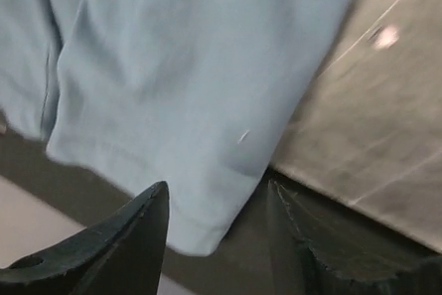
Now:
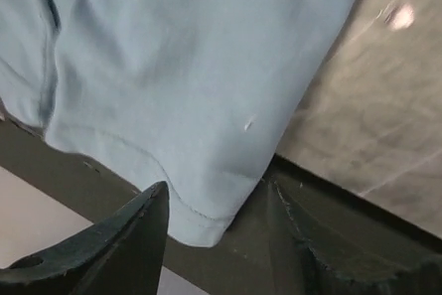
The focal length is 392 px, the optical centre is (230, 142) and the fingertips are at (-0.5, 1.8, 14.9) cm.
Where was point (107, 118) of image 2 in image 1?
[108, 131]
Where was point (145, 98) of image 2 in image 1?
[144, 113]
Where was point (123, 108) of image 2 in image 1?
[123, 122]
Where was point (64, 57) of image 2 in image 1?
[66, 72]
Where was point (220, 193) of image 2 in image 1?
[216, 202]
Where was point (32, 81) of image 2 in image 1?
[35, 96]
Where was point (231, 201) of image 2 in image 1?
[228, 209]
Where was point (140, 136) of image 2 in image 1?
[140, 148]
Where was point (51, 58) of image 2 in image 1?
[54, 73]
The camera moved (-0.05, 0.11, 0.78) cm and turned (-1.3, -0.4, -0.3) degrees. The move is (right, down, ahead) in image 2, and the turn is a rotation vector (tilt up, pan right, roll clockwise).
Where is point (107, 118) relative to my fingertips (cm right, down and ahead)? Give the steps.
Same point in image 1: (108, 131)
Lens distortion: small
Corrected for the turn = (108, 131) rotated by (1.3, 0.4, 0.3) degrees = (111, 121)
Parallax in x = 111 − 107 = 4 px, too small to triangulate
Depth ≈ 19.2 cm
Right of the camera = (x − centre x) × depth ÷ focal length = (107 − 230) × 19.2 ÷ 392 = -6.0 cm
Down from the camera = (y − centre y) × depth ÷ focal length = (118 − 142) × 19.2 ÷ 392 = -1.2 cm
Offset = (right, down, depth) − fingertips = (-6.0, -1.2, 19.2) − (-0.5, 1.8, 14.9) = (-5.5, -3.0, 4.3) cm
Between the fingers? no
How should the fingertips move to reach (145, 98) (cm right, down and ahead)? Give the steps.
Same point in image 1: (144, 113)
Lens distortion: small
Corrected for the turn = (144, 113) rotated by (1.3, 0.4, 0.3) degrees = (147, 104)
Parallax in y = 104 − 98 = 6 px, too small to triangulate
Depth ≈ 18.0 cm
Right of the camera = (x − centre x) × depth ÷ focal length = (145 − 230) × 18.0 ÷ 392 = -3.9 cm
Down from the camera = (y − centre y) × depth ÷ focal length = (98 − 142) × 18.0 ÷ 392 = -2.0 cm
Offset = (right, down, depth) − fingertips = (-3.9, -2.0, 18.0) − (-0.5, 1.8, 14.9) = (-3.4, -3.8, 3.1) cm
Between the fingers? no
